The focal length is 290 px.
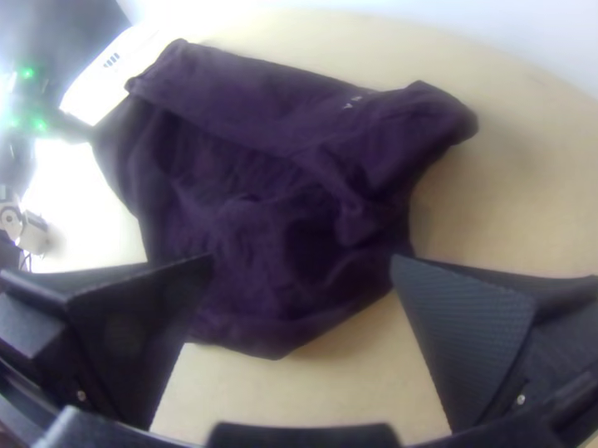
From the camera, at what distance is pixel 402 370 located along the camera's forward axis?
0.204 m

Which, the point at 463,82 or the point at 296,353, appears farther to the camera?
the point at 463,82

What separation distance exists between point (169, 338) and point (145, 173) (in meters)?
0.299

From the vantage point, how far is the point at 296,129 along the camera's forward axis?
289 millimetres

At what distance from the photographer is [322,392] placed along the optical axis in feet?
0.700

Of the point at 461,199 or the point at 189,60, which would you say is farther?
the point at 189,60

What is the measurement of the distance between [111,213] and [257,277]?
0.936ft

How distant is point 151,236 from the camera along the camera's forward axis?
0.288 m

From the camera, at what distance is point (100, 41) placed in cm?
107.4

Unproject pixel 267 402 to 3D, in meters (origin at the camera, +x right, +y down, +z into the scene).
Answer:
(-0.028, 0.162, 0.220)

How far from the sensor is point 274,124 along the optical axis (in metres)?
0.303

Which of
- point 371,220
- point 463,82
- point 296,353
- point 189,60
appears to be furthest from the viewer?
point 189,60

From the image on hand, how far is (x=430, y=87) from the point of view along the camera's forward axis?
21.4cm

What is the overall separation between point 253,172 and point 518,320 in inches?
10.76

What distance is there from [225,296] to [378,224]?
132mm

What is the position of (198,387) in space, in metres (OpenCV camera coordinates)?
(-0.099, 0.165, 0.238)

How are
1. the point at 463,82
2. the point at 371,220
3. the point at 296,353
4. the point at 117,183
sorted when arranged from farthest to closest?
the point at 117,183
the point at 463,82
the point at 296,353
the point at 371,220

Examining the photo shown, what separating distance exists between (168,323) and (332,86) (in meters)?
0.324

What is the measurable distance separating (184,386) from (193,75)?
435 millimetres

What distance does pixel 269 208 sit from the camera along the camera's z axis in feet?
0.733

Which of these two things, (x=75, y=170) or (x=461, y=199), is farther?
(x=75, y=170)

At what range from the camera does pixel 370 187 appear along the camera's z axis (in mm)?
202

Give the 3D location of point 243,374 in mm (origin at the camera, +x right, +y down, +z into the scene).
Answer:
(-51, 141, 234)
